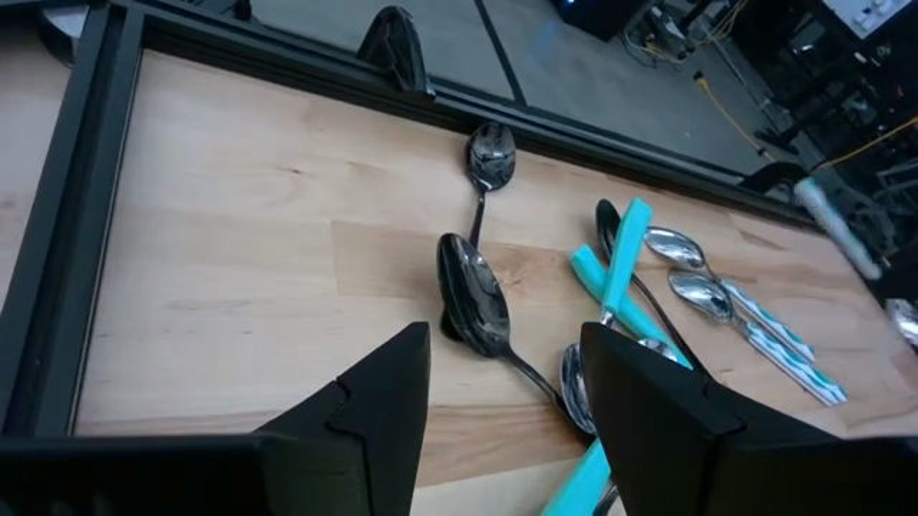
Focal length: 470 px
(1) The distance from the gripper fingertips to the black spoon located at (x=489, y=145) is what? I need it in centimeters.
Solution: Around 22.4 cm, I'd say.
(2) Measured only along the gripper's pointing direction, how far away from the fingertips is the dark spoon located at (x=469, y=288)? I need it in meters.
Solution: Still 0.113 m.
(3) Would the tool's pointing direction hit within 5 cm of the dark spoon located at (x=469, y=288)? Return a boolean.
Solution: True
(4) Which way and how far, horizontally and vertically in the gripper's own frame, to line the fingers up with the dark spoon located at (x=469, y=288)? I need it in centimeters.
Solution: It's 0.8 cm left and 3.4 cm down.
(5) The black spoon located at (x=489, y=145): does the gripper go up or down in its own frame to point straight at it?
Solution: Move the gripper up.
